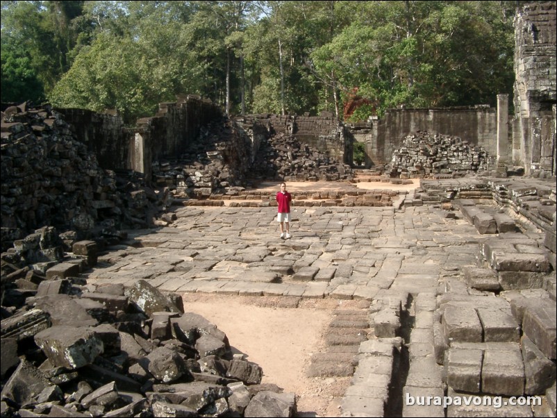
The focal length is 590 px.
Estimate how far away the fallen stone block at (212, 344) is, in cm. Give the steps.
Edge pixels: (194, 346), (226, 346)
True size ≈ 31.8 cm
Size in pixels = 226 − 194 = 32 px
Distance = focal length × true size ÷ size in pixels = 590 × 31.8 ÷ 32 = 586.3 cm
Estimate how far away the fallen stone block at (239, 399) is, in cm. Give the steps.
Edge pixels: (239, 382), (239, 416)
True size ≈ 27.9 cm
Size in pixels = 416 − 382 = 34 px
Distance = focal length × true size ÷ size in pixels = 590 × 27.9 ÷ 34 = 484.1 cm
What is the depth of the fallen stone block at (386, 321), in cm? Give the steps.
Edge pixels: (386, 308), (386, 337)
True size ≈ 32.1 cm
Size in pixels = 337 − 308 = 29 px
Distance = focal length × true size ÷ size in pixels = 590 × 32.1 ÷ 29 = 653.1 cm
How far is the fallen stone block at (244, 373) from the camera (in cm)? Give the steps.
Edge pixels: (228, 366), (262, 377)
True size ≈ 33.4 cm
Size in pixels = √((262 − 228)² + (377 − 366)²) = 36 px
Distance = focal length × true size ÷ size in pixels = 590 × 33.4 ÷ 36 = 547.4 cm
